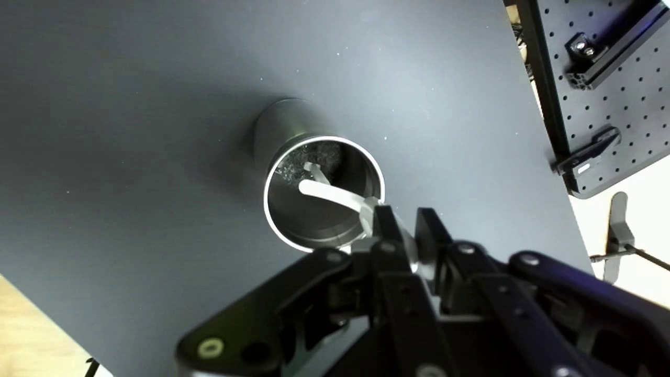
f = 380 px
(1) Next, the distance between the perforated plate @ (613, 99) and pixel (515, 156). I need it in centimeters. Answer in a sentence.
Solution: As the crow flies, the perforated plate @ (613, 99) to pixel (515, 156) is 16.5 cm.
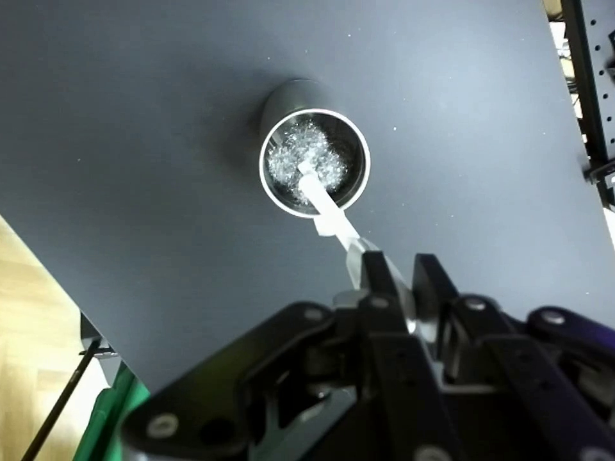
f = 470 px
(2) Next, the distance between pixel (532, 374) and pixel (524, 194). I need it in centimeters. Answer in a sentence.
Solution: As the crow flies, pixel (532, 374) to pixel (524, 194) is 59.4 cm.
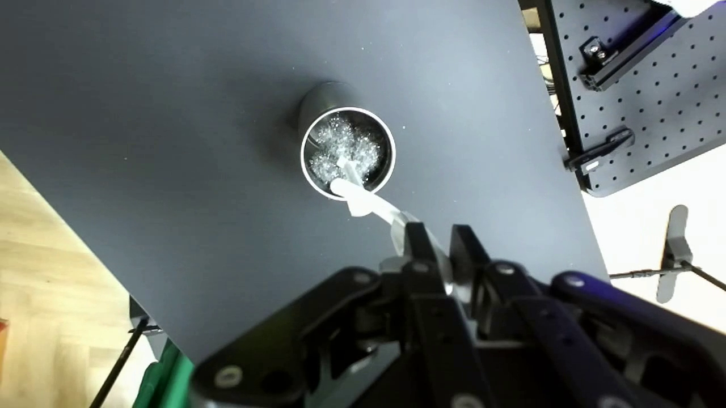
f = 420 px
(3) Next, the distance between pixel (17, 382) and pixel (195, 29). I need it in centimeters. Answer in a sentence.
Solution: As the crow flies, pixel (17, 382) to pixel (195, 29) is 164.2 cm.
